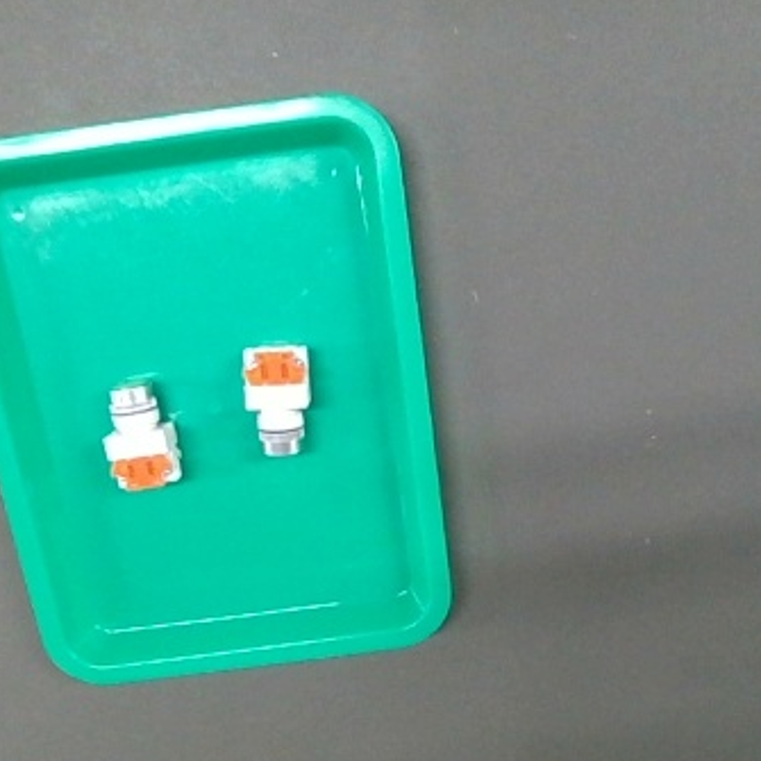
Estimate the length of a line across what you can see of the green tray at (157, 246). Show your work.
Actual size ≈ 33.3 cm
Opposite edges: (155, 118), (230, 667)
Apparent size = √((230 − 155)² + (667 − 118)²) = 554 px
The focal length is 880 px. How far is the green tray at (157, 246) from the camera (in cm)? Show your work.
Depth = focal length × actual size ÷ apparent size = 880 × 33.3 ÷ 554 = 52.9 cm
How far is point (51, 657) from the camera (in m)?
0.566
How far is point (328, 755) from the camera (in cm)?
62.4
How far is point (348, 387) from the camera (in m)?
0.548
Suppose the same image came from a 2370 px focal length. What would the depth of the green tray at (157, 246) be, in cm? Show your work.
Depth = focal length × actual size ÷ apparent size = 2370 × 33.3 ÷ 554 = 142.5 cm
